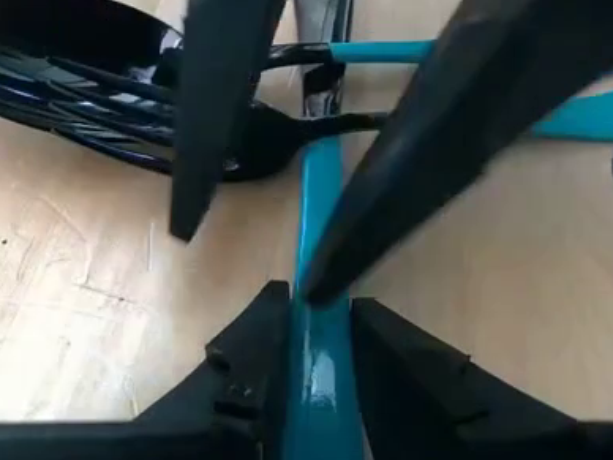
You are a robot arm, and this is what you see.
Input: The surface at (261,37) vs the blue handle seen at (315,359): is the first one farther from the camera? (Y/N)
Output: N
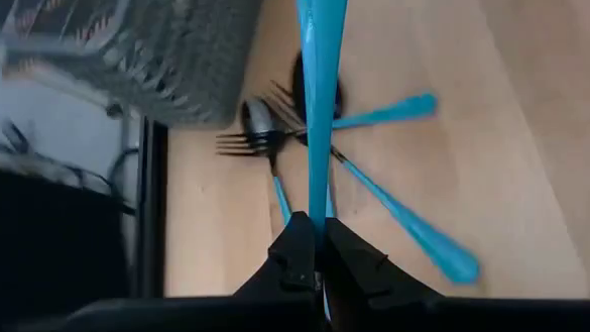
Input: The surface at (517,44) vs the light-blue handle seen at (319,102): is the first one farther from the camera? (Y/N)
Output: Y
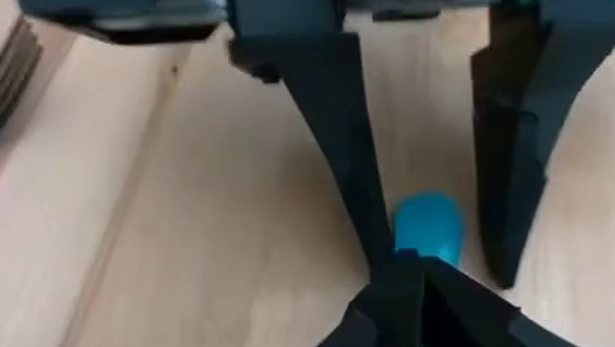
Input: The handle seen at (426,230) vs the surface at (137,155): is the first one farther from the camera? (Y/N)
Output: N
